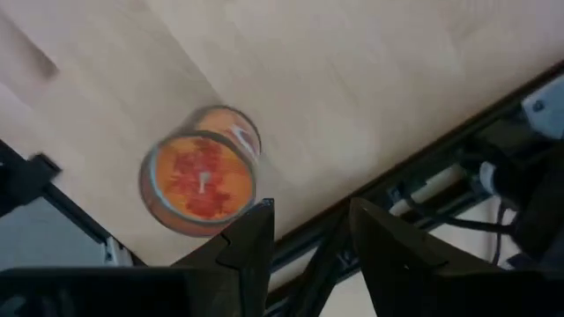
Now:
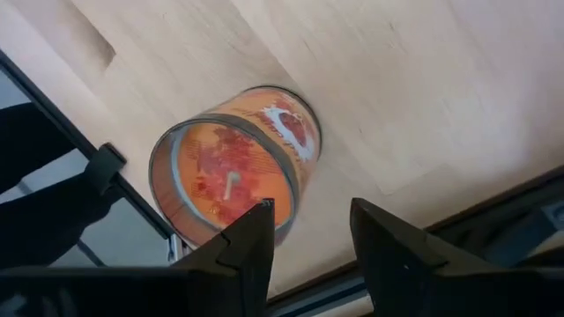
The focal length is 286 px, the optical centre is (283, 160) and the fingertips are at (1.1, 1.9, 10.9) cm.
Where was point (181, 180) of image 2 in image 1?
[157, 179]
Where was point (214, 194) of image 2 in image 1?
[186, 189]
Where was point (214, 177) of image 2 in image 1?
[187, 176]
